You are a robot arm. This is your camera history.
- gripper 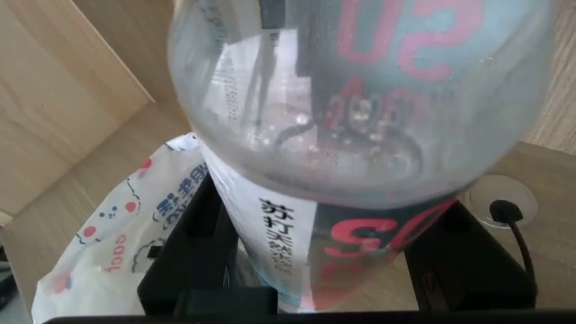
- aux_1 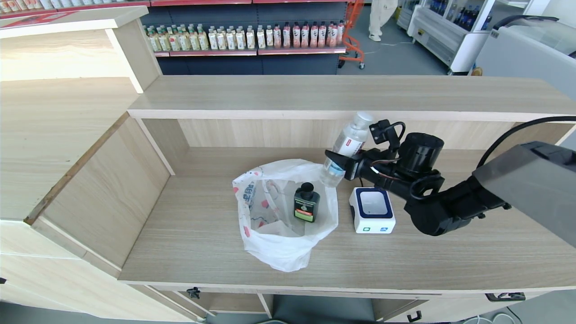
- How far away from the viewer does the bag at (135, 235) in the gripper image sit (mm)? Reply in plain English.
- Maybe 325 mm.
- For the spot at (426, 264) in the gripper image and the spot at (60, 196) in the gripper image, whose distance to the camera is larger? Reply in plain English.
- That would be the spot at (60, 196) in the gripper image.
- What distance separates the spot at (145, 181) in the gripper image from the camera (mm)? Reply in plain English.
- The camera is 334 mm from the spot at (145, 181) in the gripper image.
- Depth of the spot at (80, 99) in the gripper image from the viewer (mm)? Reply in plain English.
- I'd estimate 488 mm.
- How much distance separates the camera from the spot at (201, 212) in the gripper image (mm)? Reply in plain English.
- Roughly 89 mm.
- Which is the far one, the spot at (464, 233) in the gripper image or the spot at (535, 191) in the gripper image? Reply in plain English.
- The spot at (535, 191) in the gripper image is more distant.
